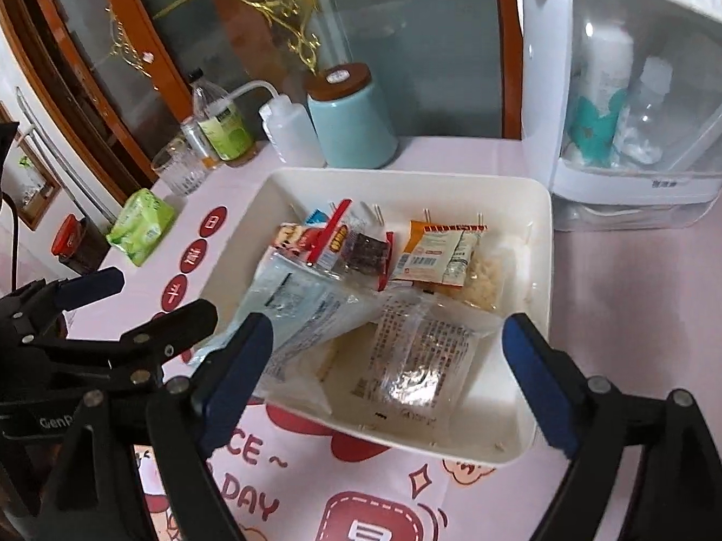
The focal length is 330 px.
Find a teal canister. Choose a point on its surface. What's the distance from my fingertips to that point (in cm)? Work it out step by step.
Where the fingertips would meet: pixel (389, 316), depth ≈ 12.9 cm
Teal canister: pixel (345, 103), depth ≈ 38.7 cm
Ahead = object depth − fingertip depth = 38.7 − 12.9 = 25.8 cm
Right of the fingertips ≈ -5.2 cm
Down from the fingertips ≈ -18.7 cm
Straight-line distance = √(ahead² + right² + down²) = √(25.8² + (-5.2)² + (-18.7)²) = 32.3 cm
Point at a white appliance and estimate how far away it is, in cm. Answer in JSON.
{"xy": [603, 6], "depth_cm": 16.8}
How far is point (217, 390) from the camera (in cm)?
7.2
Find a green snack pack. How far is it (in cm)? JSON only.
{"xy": [146, 218], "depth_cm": 48.4}
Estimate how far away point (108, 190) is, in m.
1.022
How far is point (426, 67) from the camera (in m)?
0.450
